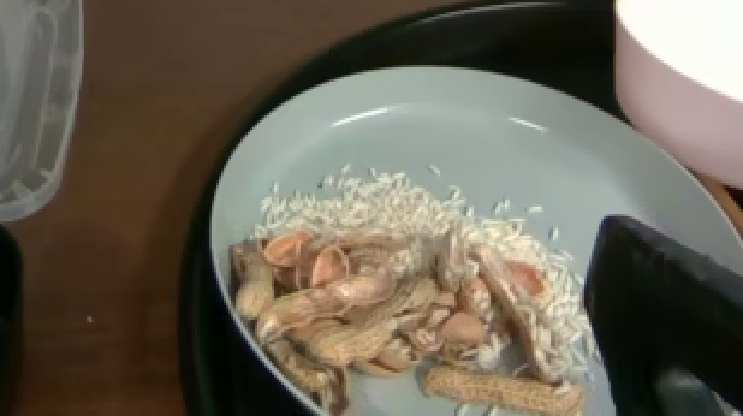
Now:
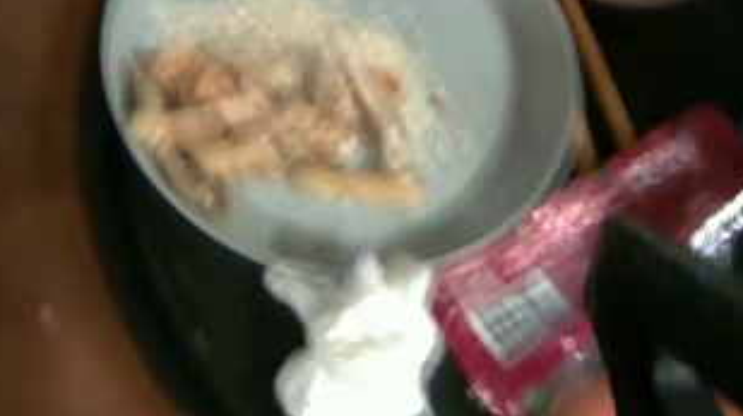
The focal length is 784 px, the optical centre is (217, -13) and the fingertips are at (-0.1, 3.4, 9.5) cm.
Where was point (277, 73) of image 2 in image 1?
[401, 262]
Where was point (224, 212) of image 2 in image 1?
[346, 411]
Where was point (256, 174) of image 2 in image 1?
[380, 373]
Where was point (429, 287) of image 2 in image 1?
out of view
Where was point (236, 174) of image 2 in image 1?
[358, 370]
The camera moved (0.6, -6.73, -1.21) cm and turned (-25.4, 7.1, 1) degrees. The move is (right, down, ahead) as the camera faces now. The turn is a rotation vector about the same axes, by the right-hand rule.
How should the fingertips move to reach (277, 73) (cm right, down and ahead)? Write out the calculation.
Match in image 1: (401, 262)
Lens distortion: small
Corrected for the turn = (401, 262) rotated by (25.4, -7.1, -1) degrees = (294, -101)
Disparity in y = -101 - 73 = -174 px
Pixels from centre = -101 - (-13) = -88 px
Depth = (focal length · move down - pixels from centre · move ahead) / disparity = (784 · (-6.73) - (-88) · (-1.21)) / (-174) = (-5276.32 - 106.48) / (-174) = -5382.8 / (-174) = 30.9 cm
Right of the camera = (x - centre x) · depth / focal length = (277 - 217) · 30.9 / 784 = 2.4 cm
Down from the camera = (y - centre y) · depth / focal length = (73 - (-13)) · 30.9 / 784 = 3.4 cm
From the fingertips = (right, down, depth) - fingertips = (2.4, 3.4, 30.9) - (-0.1, 3.4, 9.5) = (2.5, 0.0, 21.4) cm
Between the fingers? no
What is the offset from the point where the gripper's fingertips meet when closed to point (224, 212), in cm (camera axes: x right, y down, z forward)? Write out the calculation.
Match in image 1: (346, 411)
Lens distortion: small
Corrected for the turn = (346, 411) rotated by (25.4, -7.1, -1) degrees = (241, 24)
Disparity in y = 24 - 212 = -188 px
Pixels from centre = 24 - (-13) = 37 px
Depth = (focal length · move down - pixels from centre · move ahead) / disparity = (784 · (-6.73) - 37 · (-1.21)) / (-188) = (-5276.32 - (-44.77)) / (-188) = -5231.55 / (-188) = 27.8 cm
Right of the camera = (x - centre x) · depth / focal length = (224 - 217) · 27.8 / 784 = 0.2 cm
Down from the camera = (y - centre y) · depth / focal length = (212 - (-13)) · 27.8 / 784 = 8.0 cm
From the fingertips = (right, down, depth) - fingertips = (0.2, 8.0, 27.8) - (-0.1, 3.4, 9.5) = (0.3, 4.6, 18.3) cm
Between the fingers? no
